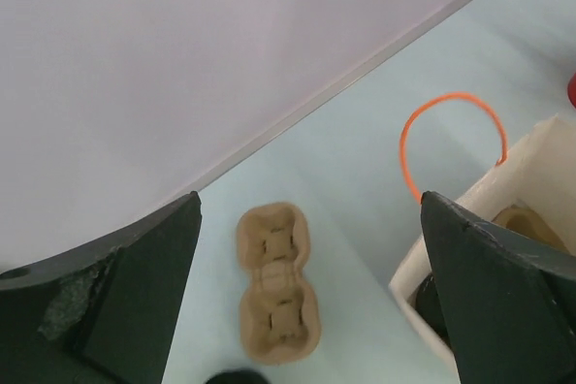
Compute the distance along the gripper's forward axis from the finger tips to the brown two-cup pulp carrier seen at (278, 308). Answer in cm. Number only. 9.2
Looking down the gripper's axis, how far ahead of the tips is the paper bag seen at (560, 171) (cm)? Number only. 13.8
Looking at the image, does the brown two-cup pulp carrier seen at (278, 308) sit to the right of the end effector? True or false? False
gripper to the paper bag seen at (560, 171): go left or go right? right
